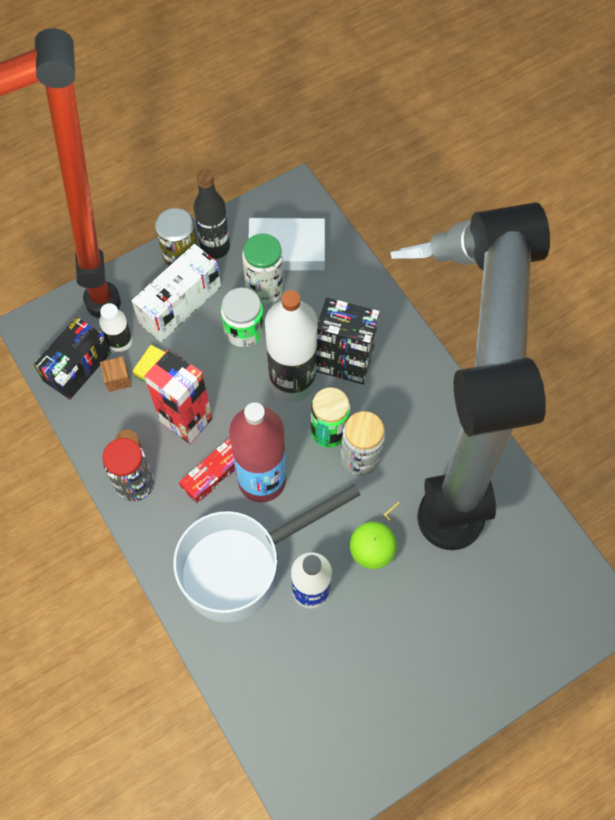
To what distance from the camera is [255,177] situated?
2855 millimetres

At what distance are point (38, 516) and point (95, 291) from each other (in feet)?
2.737

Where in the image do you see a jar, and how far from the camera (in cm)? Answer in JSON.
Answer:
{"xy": [362, 443], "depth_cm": 164.8}

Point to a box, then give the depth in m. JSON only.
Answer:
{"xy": [179, 395], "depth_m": 1.611}

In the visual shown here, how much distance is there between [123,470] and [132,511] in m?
0.147

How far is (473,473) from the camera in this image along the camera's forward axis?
1450mm

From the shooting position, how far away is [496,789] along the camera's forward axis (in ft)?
7.206

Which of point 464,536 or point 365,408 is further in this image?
point 365,408

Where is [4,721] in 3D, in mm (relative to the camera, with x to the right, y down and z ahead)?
(-698, 719, 2248)

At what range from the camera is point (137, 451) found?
64.36 inches

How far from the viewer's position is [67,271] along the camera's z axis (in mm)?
2724

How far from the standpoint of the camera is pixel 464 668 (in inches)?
64.52

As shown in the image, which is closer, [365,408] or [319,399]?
[319,399]

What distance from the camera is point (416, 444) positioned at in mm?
1798

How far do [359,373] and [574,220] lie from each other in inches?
50.86

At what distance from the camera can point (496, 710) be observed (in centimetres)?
161.2

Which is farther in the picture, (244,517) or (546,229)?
(244,517)

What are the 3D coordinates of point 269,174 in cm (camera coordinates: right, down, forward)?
(-11.1, -68.9, 285.9)

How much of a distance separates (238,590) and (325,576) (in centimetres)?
19.8
